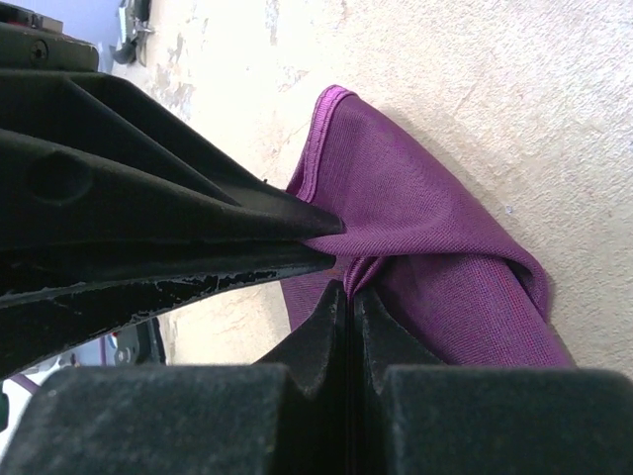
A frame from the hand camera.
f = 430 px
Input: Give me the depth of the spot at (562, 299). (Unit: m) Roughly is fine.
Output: 0.10m.
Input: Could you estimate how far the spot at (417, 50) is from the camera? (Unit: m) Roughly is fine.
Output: 0.14m.
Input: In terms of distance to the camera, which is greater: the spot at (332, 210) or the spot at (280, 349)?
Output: The spot at (332, 210).
